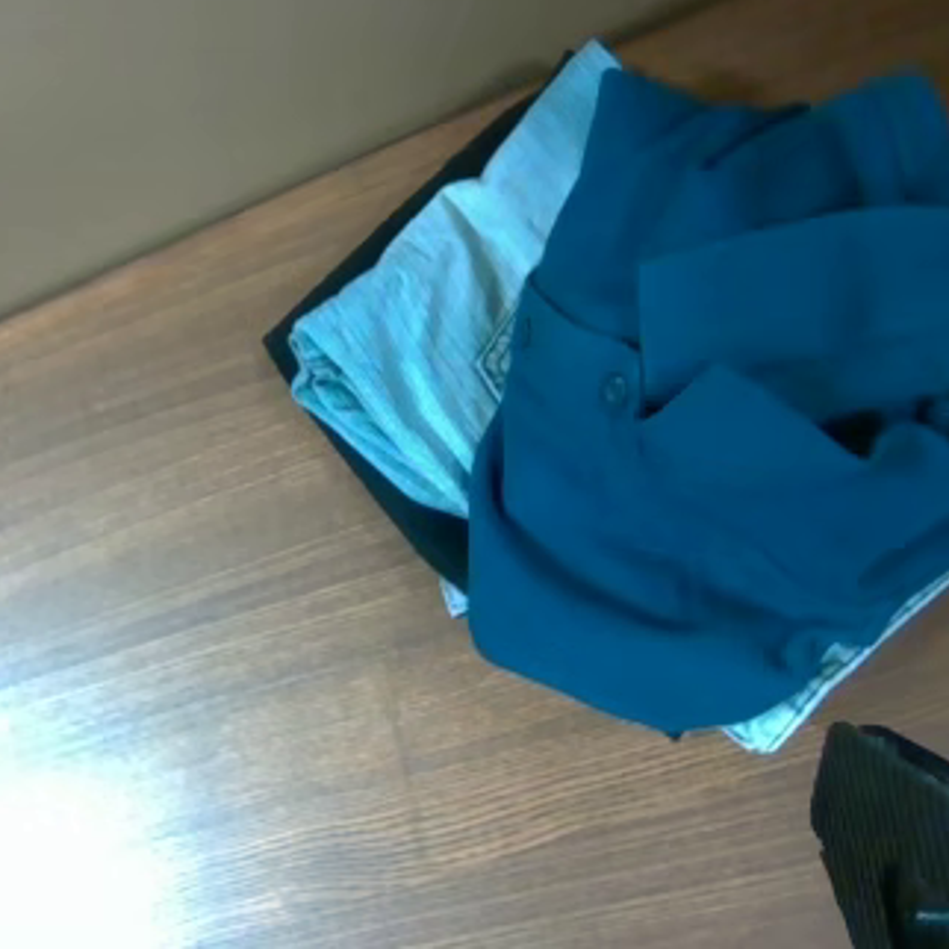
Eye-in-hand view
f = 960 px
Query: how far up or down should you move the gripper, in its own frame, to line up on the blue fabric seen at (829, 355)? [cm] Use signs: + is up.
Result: -4.4
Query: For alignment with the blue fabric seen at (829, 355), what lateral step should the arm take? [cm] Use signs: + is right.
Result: +15.2
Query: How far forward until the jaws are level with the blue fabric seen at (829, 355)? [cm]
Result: 23.2
